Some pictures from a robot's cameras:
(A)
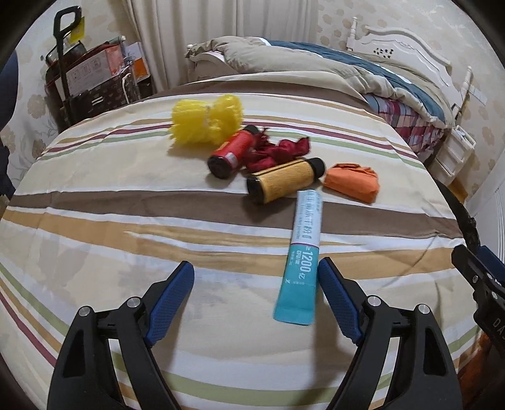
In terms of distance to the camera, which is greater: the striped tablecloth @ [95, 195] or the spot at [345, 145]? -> the spot at [345, 145]
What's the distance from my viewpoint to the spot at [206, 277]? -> approx. 11.5 cm
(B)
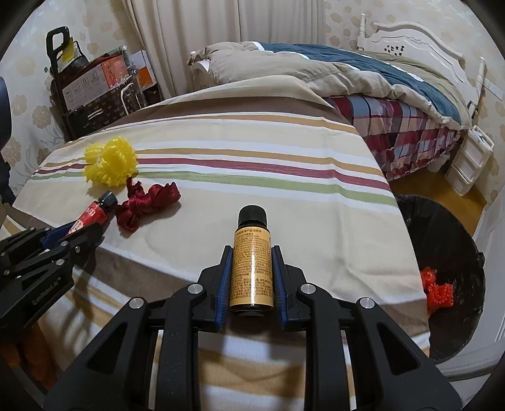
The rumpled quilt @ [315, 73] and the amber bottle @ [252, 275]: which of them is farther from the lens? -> the rumpled quilt
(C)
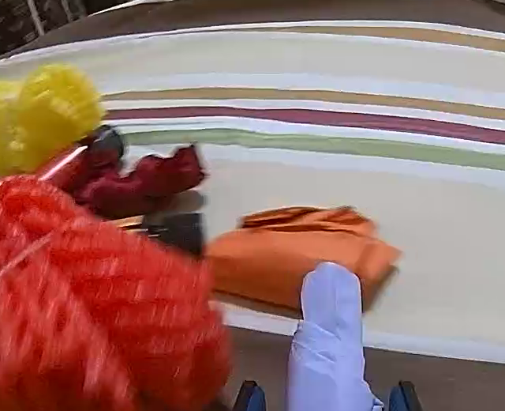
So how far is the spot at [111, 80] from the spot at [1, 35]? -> approx. 90.7 cm
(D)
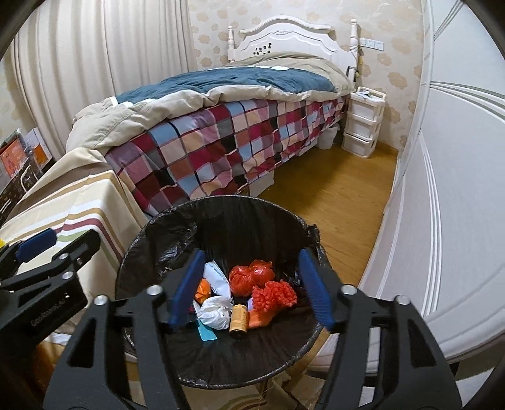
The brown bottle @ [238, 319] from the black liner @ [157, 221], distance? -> approx. 19.0 cm
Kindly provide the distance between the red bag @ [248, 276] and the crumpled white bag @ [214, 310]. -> approx. 7.8 cm
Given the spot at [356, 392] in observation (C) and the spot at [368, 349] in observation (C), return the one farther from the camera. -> the spot at [368, 349] in observation (C)
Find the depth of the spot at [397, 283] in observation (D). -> approx. 30.1 cm
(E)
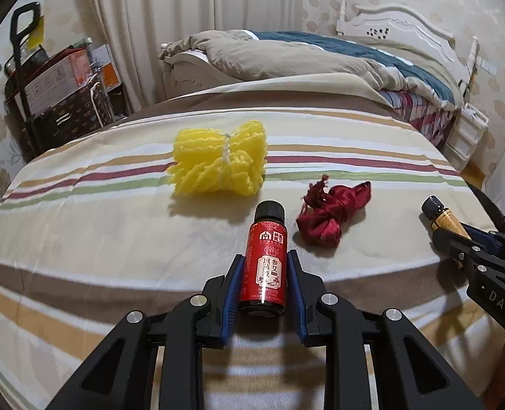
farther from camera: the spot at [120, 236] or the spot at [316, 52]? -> the spot at [316, 52]
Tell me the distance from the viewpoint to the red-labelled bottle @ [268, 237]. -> approx. 11.5 cm
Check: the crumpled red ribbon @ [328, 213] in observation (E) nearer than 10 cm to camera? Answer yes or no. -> no
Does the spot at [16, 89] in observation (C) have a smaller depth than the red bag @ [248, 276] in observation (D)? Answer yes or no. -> yes
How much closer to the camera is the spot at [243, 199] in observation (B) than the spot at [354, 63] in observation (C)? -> 10.0 cm
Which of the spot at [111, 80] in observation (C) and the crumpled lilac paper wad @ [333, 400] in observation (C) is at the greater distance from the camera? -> the spot at [111, 80] in observation (C)
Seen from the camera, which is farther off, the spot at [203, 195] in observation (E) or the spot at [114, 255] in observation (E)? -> the spot at [203, 195] in observation (E)
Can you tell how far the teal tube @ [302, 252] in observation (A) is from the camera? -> approx. 12.0 cm
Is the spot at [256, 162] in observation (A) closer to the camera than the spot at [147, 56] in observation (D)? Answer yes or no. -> yes
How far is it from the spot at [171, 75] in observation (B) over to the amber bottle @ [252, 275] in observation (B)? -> approx. 197.5 cm
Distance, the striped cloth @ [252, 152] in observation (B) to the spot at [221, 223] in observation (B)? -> approx. 9.4 cm
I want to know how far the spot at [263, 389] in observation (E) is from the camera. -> approx. 8.0 cm
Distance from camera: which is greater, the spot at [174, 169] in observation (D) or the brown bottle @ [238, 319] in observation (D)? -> the spot at [174, 169] in observation (D)
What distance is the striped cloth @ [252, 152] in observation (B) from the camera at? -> approx. 20.5 cm
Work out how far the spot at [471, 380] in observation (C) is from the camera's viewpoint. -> approx. 11.6 cm
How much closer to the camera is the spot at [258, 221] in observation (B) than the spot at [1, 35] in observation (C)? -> 86.4 cm
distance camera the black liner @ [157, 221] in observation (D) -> approx. 27.5 cm
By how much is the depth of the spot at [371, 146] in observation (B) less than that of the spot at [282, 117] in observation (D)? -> 33.4 cm
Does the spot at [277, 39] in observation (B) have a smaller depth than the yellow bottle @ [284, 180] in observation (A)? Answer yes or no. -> no
